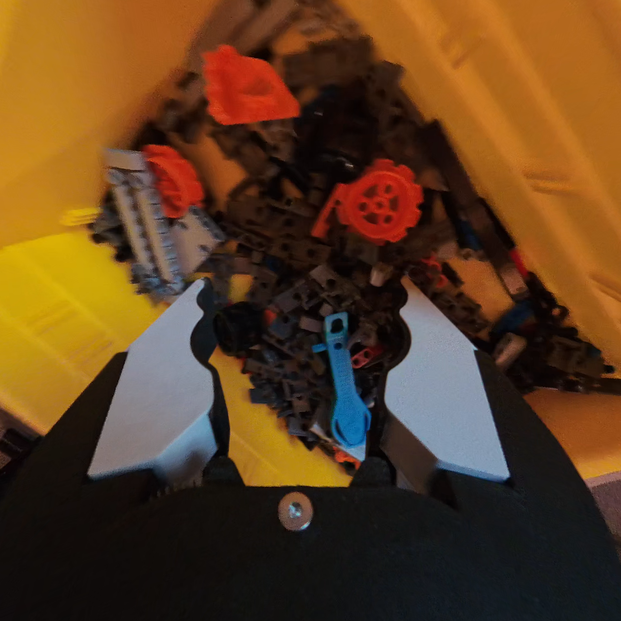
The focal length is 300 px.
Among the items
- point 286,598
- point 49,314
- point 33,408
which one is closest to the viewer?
point 286,598

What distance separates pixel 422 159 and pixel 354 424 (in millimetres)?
150

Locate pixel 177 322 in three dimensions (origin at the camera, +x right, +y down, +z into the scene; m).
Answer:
(-0.045, 0.004, 0.100)

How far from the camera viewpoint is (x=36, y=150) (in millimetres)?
118

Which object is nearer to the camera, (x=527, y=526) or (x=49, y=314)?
(x=527, y=526)

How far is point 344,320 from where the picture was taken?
0.529 ft

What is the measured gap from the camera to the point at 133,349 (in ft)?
0.292

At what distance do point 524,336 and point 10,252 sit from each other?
278mm

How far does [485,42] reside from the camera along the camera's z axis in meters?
0.071

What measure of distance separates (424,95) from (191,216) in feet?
0.391

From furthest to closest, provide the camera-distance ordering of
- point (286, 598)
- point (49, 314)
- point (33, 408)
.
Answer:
point (49, 314) → point (33, 408) → point (286, 598)

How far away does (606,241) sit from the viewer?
89 mm

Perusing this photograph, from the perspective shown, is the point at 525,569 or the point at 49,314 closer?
the point at 525,569

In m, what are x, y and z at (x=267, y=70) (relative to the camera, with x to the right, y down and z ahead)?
(-0.019, -0.105, 0.128)

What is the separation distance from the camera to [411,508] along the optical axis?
0.169 feet

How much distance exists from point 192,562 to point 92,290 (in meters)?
0.173

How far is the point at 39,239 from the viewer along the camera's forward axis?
162 mm

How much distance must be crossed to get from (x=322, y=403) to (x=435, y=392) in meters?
0.134

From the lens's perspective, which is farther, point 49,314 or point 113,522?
point 49,314

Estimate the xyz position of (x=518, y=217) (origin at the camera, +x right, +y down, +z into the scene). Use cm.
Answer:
(8.6, -3.9, 12.5)

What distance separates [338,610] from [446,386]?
5.3 cm

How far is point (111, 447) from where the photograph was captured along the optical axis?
6.4 cm

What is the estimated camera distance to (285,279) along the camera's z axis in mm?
179
